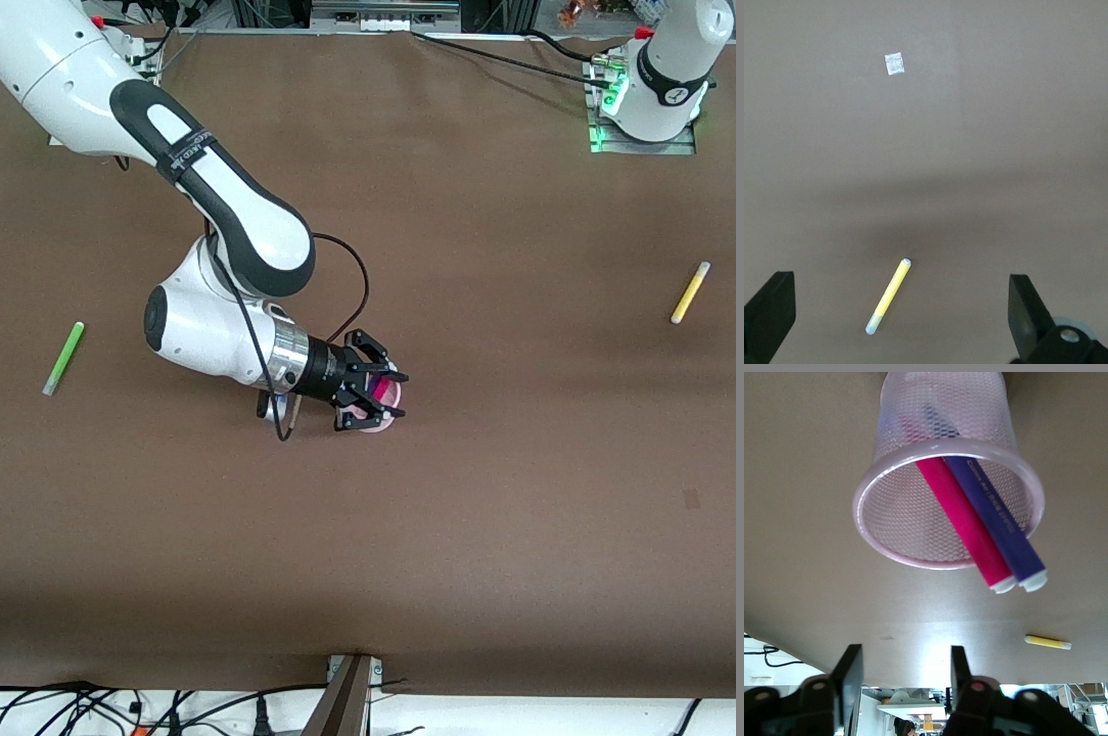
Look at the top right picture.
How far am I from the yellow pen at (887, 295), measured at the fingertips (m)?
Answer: 0.436 meters
